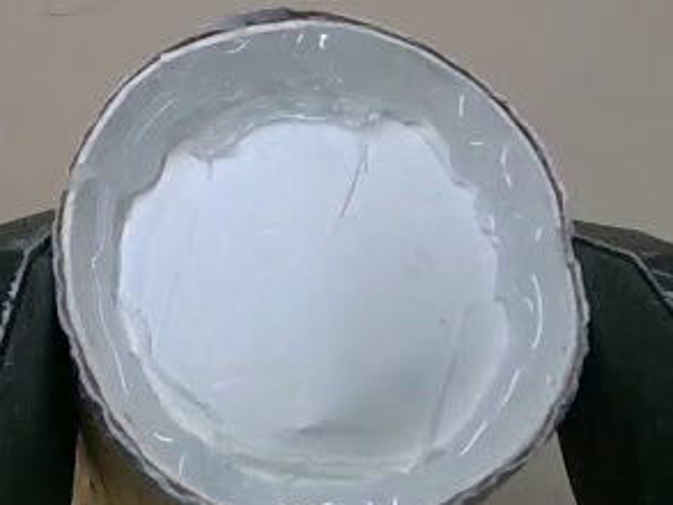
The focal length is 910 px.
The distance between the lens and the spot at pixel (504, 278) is 87 millimeters.
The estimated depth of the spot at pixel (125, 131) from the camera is 85 millimeters.
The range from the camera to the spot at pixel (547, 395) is 81 millimeters.
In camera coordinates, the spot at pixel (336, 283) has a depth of 85 millimeters.
